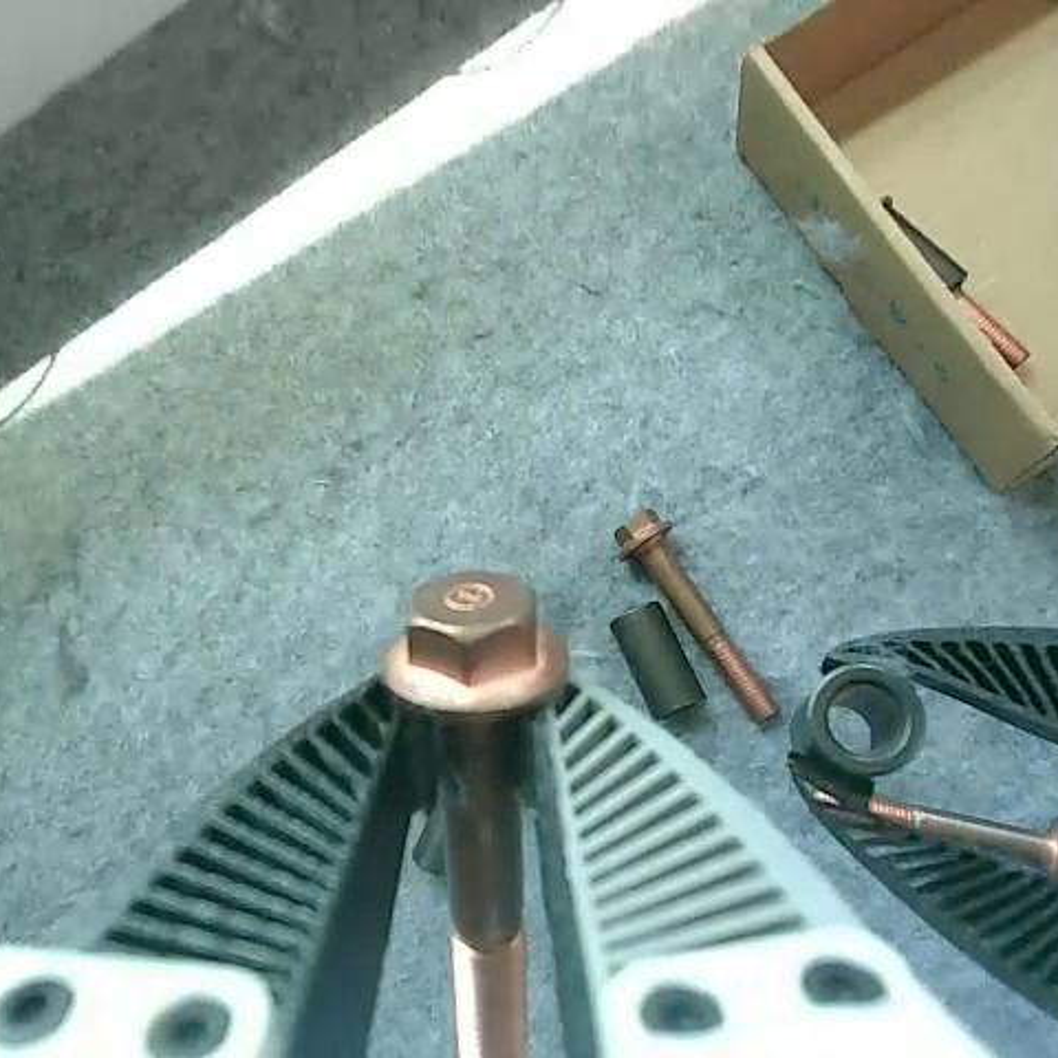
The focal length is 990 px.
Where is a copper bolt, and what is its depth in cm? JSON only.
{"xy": [642, 538], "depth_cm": 31.6}
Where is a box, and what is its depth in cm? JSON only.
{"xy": [1019, 122], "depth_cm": 33.6}
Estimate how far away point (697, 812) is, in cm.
9.6
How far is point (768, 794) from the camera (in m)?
0.306
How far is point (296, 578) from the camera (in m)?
0.353
